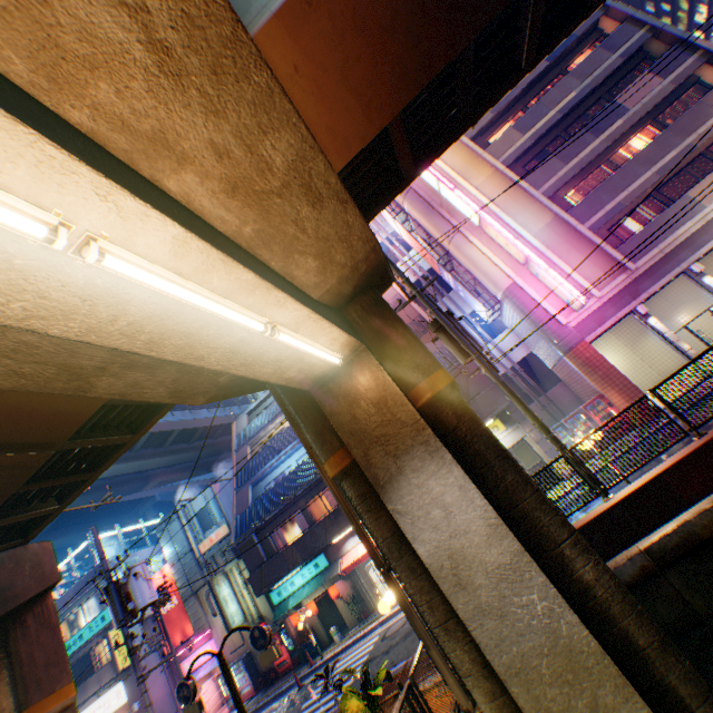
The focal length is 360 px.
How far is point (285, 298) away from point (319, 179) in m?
1.49

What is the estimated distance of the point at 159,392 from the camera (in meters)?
5.64

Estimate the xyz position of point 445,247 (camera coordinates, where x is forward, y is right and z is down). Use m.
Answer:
(22.36, 5.55, -6.81)

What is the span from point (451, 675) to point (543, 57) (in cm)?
1294

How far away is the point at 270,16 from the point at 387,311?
198 inches

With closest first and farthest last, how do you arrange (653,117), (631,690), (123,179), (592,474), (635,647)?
(123,179) → (631,690) → (635,647) → (592,474) → (653,117)

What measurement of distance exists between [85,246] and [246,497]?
23.8m

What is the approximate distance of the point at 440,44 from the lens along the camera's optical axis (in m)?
4.81

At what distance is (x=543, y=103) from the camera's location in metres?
20.5

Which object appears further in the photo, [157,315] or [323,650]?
[323,650]

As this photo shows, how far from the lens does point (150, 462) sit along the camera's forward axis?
40.8 meters

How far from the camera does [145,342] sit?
383cm

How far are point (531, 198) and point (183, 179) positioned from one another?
21299 millimetres

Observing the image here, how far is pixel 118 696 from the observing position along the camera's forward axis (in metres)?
23.8

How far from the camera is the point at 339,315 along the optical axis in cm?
726

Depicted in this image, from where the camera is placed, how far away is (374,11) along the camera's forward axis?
13.2 feet

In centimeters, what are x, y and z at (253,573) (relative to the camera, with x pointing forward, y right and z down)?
(2069, -598, 1257)

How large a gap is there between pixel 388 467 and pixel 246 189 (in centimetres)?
507

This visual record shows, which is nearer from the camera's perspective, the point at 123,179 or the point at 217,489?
the point at 123,179

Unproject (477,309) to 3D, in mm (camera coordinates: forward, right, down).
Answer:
(22656, 7682, -3009)

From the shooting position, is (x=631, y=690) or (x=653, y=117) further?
(x=653, y=117)

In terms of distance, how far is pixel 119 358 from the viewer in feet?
15.2

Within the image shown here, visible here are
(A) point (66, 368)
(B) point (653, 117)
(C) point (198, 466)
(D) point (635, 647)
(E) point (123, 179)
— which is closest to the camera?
(E) point (123, 179)
